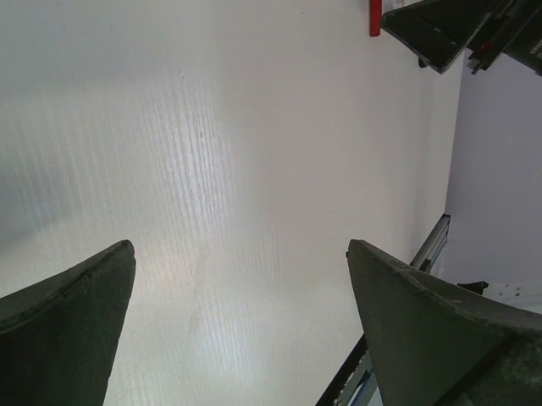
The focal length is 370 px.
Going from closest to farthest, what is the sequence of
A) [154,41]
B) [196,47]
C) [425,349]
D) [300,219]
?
[425,349]
[154,41]
[196,47]
[300,219]

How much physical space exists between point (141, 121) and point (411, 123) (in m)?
0.471

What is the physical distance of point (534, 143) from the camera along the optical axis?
804 millimetres

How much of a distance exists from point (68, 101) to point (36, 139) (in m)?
0.020

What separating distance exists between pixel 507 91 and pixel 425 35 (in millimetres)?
605

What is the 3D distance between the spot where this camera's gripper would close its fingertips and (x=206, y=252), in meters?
0.085

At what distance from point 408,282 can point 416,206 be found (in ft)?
1.992

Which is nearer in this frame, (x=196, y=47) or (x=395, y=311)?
(x=395, y=311)

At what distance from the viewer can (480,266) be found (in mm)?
959

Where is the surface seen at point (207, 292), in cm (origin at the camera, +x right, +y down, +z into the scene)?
(-4.2, 5.8, 23.5)

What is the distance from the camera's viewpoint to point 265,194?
27.0cm

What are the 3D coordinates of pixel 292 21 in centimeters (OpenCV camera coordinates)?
(1.5, -12.9, 26.2)

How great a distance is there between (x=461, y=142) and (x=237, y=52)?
2.636 ft

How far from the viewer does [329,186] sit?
35.9 cm

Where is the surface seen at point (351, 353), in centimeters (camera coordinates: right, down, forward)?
(10.8, 20.6, 50.4)

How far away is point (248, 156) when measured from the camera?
9.68 inches

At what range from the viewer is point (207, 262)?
0.230m

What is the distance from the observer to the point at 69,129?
146 mm

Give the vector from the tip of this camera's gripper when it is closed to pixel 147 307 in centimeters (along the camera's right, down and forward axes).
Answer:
(-5.5, 3.9, 4.7)

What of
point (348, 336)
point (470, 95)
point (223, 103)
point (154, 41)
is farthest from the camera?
point (470, 95)

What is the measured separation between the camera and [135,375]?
0.195 metres

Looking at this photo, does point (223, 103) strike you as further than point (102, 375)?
Yes

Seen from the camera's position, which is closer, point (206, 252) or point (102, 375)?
point (102, 375)

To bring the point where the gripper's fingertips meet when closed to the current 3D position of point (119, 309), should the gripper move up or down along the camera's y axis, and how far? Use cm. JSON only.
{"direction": "down", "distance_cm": 1.9}

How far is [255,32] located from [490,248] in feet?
2.997

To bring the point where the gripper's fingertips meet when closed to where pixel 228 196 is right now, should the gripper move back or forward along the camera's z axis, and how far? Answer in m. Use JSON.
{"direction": "forward", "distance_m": 0.087}

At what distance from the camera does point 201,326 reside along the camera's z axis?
0.236 metres
